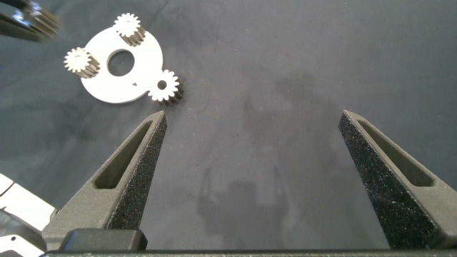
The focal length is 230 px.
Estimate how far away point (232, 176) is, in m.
0.351
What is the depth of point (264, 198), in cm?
34.3
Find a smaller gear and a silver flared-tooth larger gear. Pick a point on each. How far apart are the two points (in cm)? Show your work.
Smaller gear: pixel (166, 92), depth ≈ 35.5 cm
Silver flared-tooth larger gear: pixel (127, 26), depth ≈ 37.0 cm
Gap in the image plane ≈ 12.8 cm
Depth gap = 37.0 − 35.5 = 1.5 cm
Total distance = √(gap in the image plane² + depth gap²) = √(12.8² + 1.5²) = 12.9 cm
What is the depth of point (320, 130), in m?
0.360
